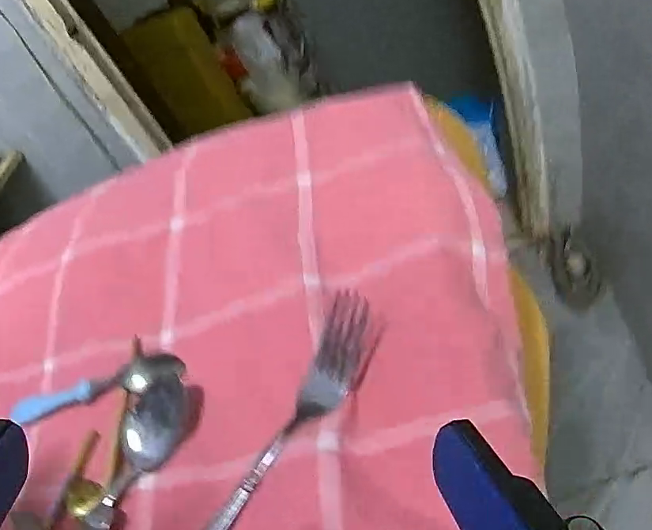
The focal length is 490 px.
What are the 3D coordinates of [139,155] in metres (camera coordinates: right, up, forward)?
(-0.341, 0.208, 0.846)

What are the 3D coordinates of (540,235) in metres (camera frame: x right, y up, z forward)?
(0.501, 0.070, 1.054)

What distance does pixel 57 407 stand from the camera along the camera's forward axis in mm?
270

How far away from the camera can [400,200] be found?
0.29 metres

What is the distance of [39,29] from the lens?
640 mm

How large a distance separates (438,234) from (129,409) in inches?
7.70

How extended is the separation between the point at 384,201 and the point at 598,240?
2.830 feet

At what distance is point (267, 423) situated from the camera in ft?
0.72

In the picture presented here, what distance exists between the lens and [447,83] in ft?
3.82

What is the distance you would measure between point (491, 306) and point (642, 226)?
0.70m

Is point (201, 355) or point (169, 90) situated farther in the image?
point (169, 90)

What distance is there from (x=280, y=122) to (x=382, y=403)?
265 mm

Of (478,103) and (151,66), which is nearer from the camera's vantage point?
(478,103)

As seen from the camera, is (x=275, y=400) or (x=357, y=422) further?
(x=275, y=400)

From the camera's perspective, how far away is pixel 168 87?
1514mm

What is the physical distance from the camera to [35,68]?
2.245 feet

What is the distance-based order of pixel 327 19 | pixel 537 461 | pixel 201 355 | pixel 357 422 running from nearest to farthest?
pixel 537 461 < pixel 357 422 < pixel 201 355 < pixel 327 19

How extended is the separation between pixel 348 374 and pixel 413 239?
0.09 metres

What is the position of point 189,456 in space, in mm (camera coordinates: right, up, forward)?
(-65, -95, 221)

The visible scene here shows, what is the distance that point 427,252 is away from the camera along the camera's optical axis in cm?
25.4

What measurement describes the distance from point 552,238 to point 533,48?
0.45 m

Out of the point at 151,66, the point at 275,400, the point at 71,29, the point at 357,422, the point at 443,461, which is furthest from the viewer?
the point at 151,66

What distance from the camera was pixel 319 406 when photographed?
0.21 metres
